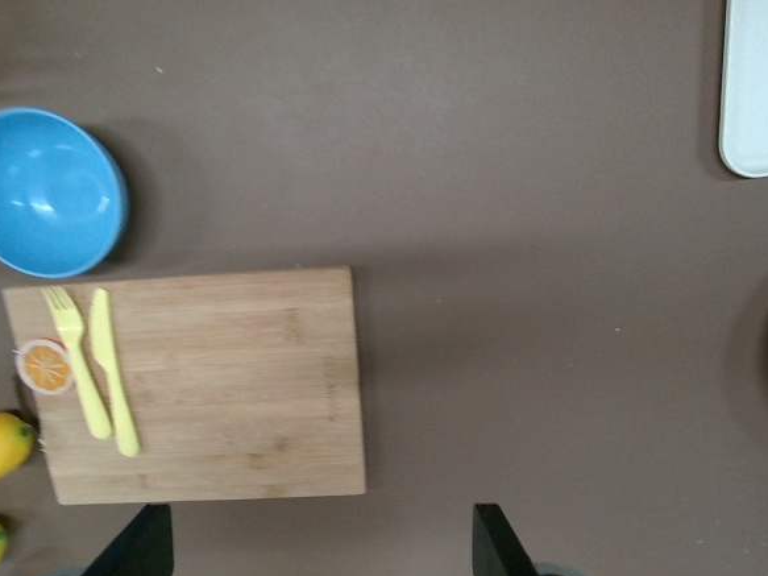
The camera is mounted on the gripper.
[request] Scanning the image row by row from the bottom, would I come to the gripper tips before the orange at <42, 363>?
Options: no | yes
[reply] yes
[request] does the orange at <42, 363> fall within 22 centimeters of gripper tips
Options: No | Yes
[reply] No
